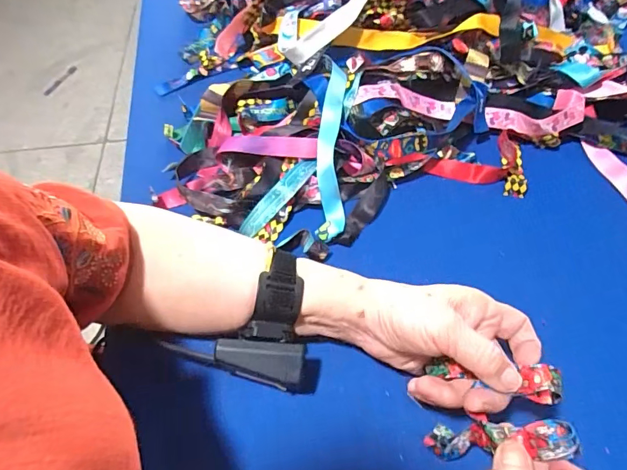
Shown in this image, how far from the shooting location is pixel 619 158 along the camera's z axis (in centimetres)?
45.9

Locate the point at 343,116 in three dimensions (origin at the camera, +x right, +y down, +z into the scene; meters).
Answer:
(0.031, -0.125, 0.448)

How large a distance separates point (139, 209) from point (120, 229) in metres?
0.053

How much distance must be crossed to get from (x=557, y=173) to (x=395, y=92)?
0.197m

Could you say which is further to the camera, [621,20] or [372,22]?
[621,20]

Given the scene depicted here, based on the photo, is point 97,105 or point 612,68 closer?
point 612,68

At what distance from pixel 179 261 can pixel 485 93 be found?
374 millimetres

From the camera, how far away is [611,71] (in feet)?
1.588

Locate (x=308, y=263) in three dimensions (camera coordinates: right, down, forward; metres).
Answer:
(-0.004, 0.023, 0.352)

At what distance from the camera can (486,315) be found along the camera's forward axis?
318 mm

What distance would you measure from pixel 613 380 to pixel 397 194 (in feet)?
0.825

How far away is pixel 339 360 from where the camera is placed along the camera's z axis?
0.363 m

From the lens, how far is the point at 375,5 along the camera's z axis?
0.478 metres

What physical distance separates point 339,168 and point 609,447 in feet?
1.071

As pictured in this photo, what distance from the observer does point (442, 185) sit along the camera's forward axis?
455 millimetres

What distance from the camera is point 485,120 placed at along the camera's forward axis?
470 millimetres

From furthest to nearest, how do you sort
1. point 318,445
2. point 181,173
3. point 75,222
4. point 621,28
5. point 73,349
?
point 621,28, point 181,173, point 318,445, point 75,222, point 73,349

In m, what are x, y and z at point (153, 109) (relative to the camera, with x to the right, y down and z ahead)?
(-0.205, -0.161, 0.547)

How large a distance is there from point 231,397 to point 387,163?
0.924 ft

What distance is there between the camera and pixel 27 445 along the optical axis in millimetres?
183

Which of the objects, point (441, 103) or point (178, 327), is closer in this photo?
point (178, 327)

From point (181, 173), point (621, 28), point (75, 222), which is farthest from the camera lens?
point (621, 28)

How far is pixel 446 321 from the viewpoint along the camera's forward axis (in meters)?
0.294
